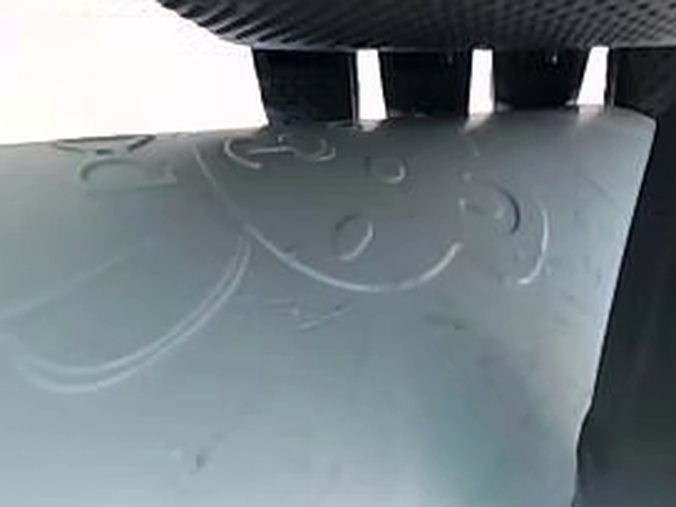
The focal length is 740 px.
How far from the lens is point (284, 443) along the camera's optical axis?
0.08 m

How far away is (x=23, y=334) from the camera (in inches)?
3.29

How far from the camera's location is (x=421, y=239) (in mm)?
92

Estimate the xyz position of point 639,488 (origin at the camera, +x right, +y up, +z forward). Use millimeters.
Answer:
(27, -21, 64)

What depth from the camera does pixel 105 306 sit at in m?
0.09

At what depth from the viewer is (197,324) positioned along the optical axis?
83 mm

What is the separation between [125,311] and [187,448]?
0.053ft

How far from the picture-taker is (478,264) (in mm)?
91

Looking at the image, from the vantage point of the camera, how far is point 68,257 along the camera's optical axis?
0.289 feet

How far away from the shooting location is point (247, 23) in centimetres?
8.0

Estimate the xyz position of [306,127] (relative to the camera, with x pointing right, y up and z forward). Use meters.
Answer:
(-0.004, 0.018, 0.105)

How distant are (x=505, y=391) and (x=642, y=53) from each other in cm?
5.4

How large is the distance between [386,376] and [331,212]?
0.02 meters

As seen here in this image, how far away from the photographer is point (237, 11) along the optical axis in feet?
0.25

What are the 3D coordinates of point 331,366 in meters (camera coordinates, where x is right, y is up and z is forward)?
(0.000, -0.012, 0.083)

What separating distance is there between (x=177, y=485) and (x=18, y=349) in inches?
0.86

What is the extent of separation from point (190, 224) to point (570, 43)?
0.05 m
